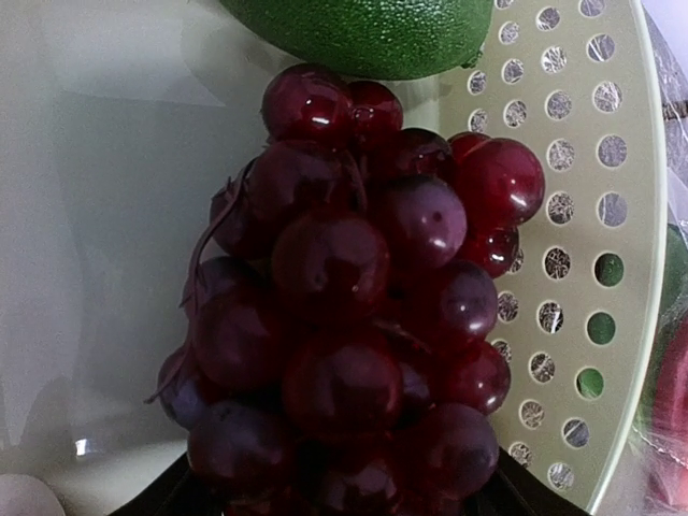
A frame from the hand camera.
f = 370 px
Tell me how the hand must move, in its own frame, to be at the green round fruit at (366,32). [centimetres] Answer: 0.4 cm to the right, 10.3 cm up, 2.0 cm forward
